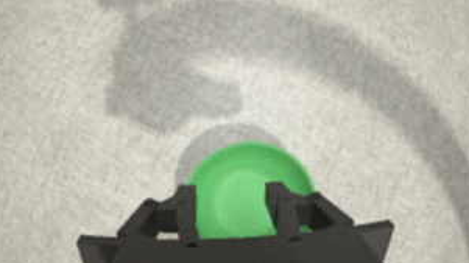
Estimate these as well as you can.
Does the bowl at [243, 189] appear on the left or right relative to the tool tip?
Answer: right
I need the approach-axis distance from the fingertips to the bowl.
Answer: 9 cm
